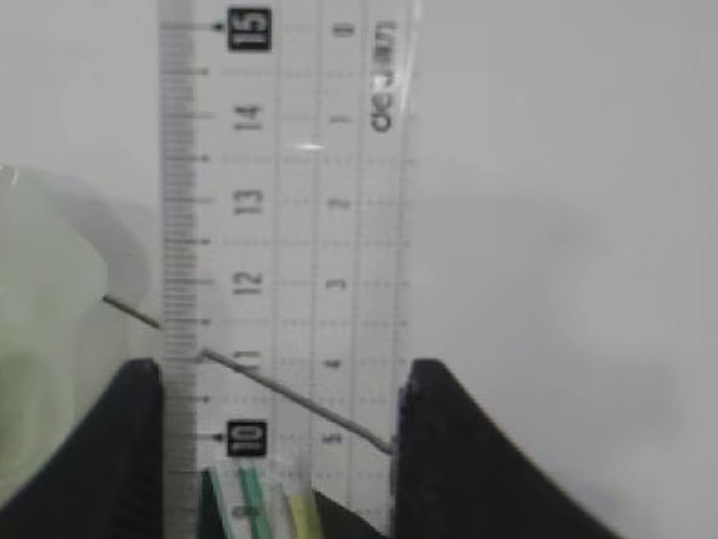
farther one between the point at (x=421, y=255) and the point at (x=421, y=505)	point at (x=421, y=255)
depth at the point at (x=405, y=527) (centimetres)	11.1
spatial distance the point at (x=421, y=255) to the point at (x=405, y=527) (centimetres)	31.7
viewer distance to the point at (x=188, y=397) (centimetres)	11.8
